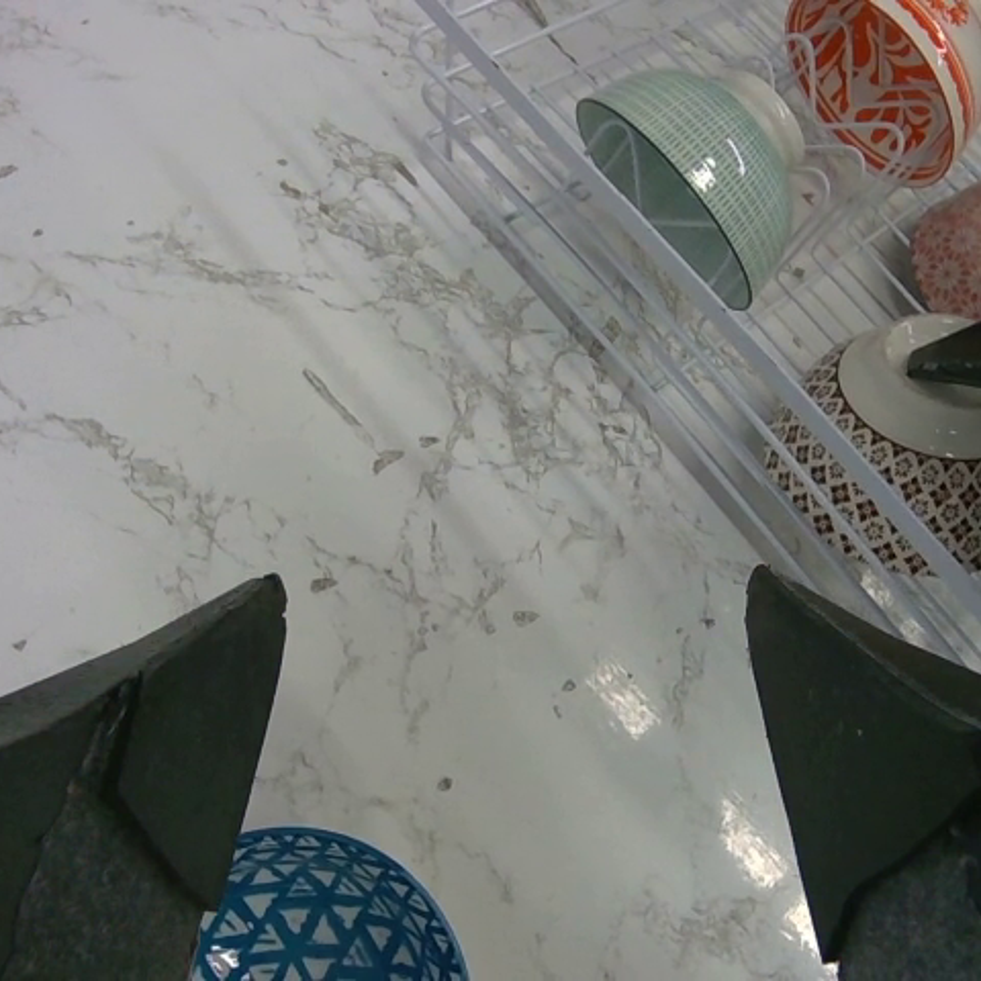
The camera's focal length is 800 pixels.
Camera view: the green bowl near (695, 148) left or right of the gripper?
The lateral correction needed for the green bowl near (695, 148) is to the right.

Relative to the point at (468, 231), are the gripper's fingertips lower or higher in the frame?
The gripper's fingertips are lower in the frame.

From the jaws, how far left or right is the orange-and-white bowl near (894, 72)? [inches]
In the left-right direction, the orange-and-white bowl near (894, 72) is displaced from the claw by 7.7 in right.

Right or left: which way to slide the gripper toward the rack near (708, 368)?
The rack near (708, 368) lies to the gripper's right.

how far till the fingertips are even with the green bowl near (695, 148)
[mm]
Projected onto the approach axis, the distance from the fingertips to the green bowl near (695, 148) comes to 201 mm.

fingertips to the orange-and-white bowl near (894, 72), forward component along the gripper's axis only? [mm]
Depth-wise, along the approach, the orange-and-white bowl near (894, 72) lies in front of the fingers by 353 mm.

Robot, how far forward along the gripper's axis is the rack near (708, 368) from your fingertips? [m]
The rack near (708, 368) lies ahead of the gripper tips, along the gripper axis, by 0.222 m.

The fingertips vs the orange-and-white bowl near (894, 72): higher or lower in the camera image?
The fingertips are lower in the camera image.

